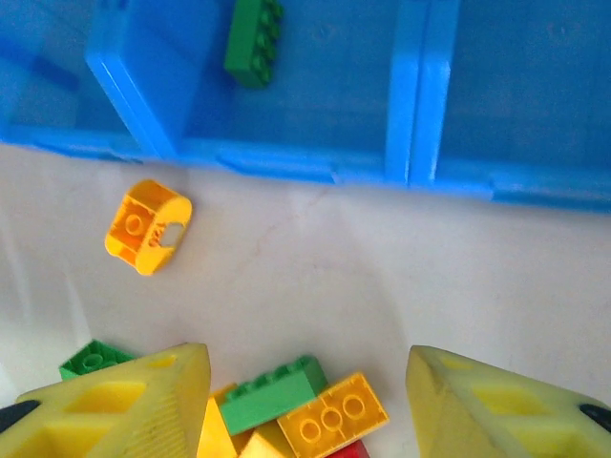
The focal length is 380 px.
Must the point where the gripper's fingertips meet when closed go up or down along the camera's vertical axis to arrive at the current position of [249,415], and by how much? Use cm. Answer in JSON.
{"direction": "down", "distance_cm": 8.3}

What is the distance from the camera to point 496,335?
226 millimetres

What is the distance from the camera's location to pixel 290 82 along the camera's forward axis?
274 millimetres

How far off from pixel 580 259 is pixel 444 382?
7.81 inches

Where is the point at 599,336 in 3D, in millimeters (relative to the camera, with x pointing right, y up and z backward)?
(168, -61, -211)

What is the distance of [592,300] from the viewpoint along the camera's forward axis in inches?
8.42

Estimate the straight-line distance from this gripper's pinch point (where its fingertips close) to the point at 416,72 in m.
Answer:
0.116

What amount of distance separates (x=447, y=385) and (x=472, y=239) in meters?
0.182

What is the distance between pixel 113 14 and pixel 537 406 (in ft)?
0.747

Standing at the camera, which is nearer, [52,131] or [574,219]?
[574,219]

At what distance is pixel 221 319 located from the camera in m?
0.277

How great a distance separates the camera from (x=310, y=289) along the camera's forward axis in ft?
0.853

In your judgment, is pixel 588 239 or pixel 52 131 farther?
pixel 52 131

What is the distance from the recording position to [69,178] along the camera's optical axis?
1.075 feet

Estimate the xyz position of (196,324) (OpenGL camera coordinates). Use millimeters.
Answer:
(-81, -72, -282)

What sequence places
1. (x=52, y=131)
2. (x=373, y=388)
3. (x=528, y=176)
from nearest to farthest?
(x=528, y=176) < (x=373, y=388) < (x=52, y=131)

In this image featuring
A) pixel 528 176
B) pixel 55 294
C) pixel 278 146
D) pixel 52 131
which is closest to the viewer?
pixel 528 176

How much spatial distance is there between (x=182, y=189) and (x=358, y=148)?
14.0 cm

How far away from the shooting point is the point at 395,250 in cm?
24.6

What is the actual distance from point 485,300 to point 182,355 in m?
0.202

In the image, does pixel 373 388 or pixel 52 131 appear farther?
pixel 52 131

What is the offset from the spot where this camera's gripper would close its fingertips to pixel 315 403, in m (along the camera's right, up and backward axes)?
(0.006, -0.074, -0.138)

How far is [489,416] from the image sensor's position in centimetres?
6.1

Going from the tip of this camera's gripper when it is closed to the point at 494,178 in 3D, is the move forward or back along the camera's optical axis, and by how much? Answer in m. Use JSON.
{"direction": "forward", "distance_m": 0.089}

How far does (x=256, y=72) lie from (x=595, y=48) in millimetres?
211

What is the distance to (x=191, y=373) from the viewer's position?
3.21 inches

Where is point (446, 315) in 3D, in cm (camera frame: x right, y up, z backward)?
(8.9, -5.4, -23.5)
